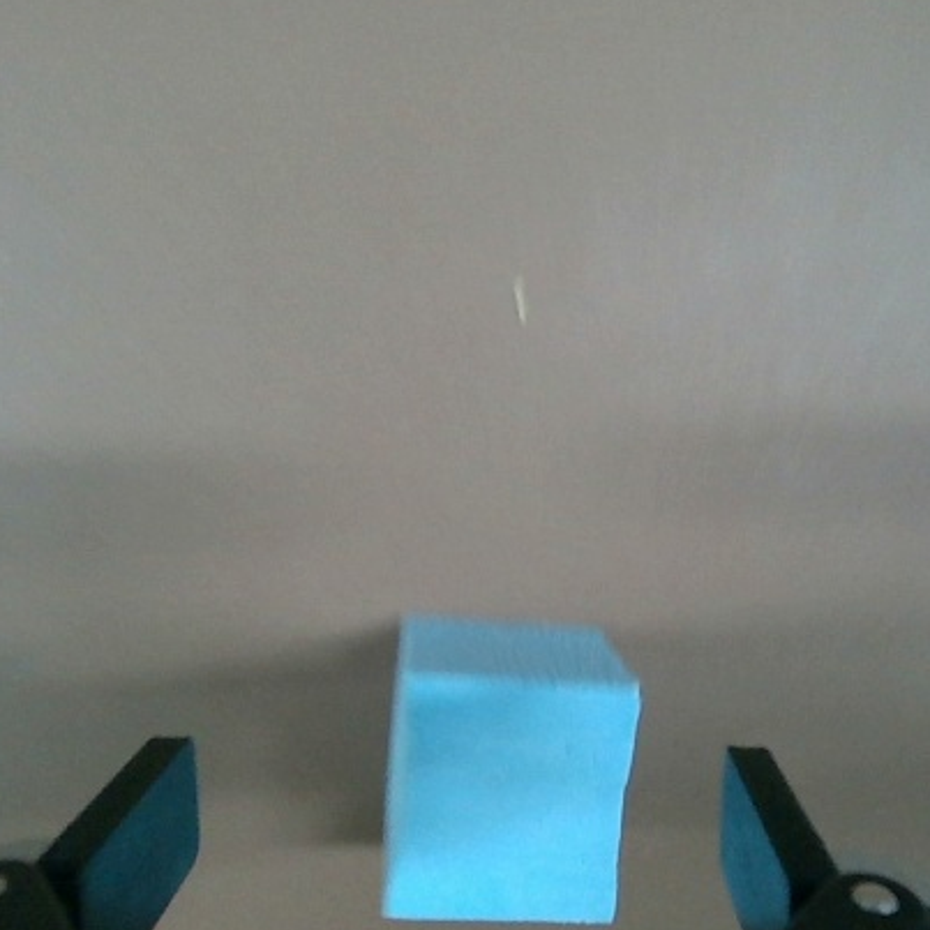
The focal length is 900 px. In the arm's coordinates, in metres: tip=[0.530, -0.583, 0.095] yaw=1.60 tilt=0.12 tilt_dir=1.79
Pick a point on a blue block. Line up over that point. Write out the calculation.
Blue block: at (513, 776)
Spot straight below the gripper: (453, 737)
Error right in the image: about 0.013 m
Error up in the image: about -0.010 m
Image right, in the arm's axes = (cos(yaw), sin(yaw)) = (cos(1.60), sin(1.60)) = (-0.029, 1.000)
Image up, in the arm's axes = (-sin(yaw), cos(yaw)) = (-1.000, -0.029)
Move = error right * image right + error up * image up = 0.013 * (-0.029, 1.000) + (-0.010) * (-1.000, -0.029) = (0.010, 0.013) m
Target = tip + move = (0.530, -0.583) + (0.010, 0.013) = (0.540, -0.570) m
Length of the move = sqrt(0.010^2 + 0.013^2) = 0.016 m
Lined up already (within 0.02 m)? 0.016 < 0.02, so yes
